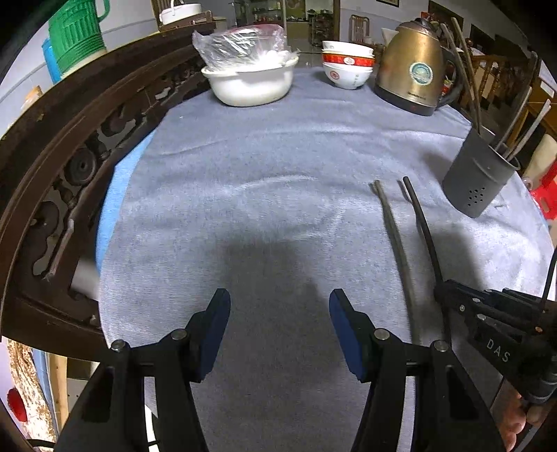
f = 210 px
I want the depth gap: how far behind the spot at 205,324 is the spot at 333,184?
approximately 13.8 cm

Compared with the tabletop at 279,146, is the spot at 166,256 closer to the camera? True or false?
true

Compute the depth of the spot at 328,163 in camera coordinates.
approximately 24.3 cm

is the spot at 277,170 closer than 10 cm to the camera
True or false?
false

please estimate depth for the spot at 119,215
approximately 22.0 cm

